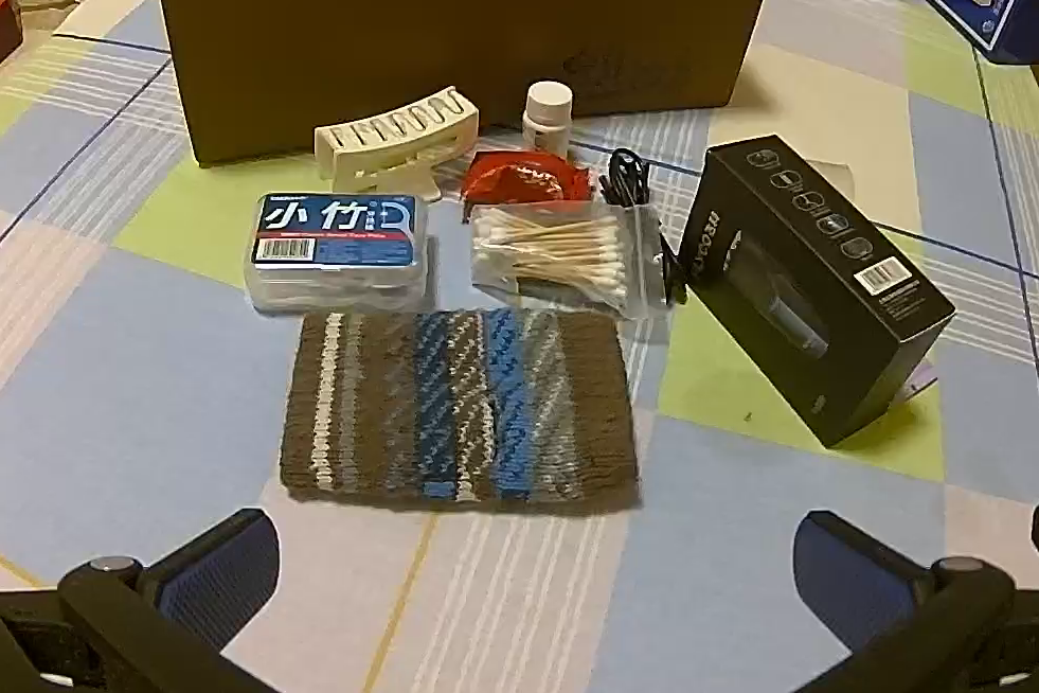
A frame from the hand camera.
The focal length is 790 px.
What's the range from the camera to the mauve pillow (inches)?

No mauve pillow in this image

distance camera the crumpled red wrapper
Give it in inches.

16.0

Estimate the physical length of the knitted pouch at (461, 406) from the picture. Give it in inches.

5.6

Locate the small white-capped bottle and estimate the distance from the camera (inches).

(548, 111), 16.7 in

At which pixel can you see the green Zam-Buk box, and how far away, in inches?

No green Zam-Buk box in view

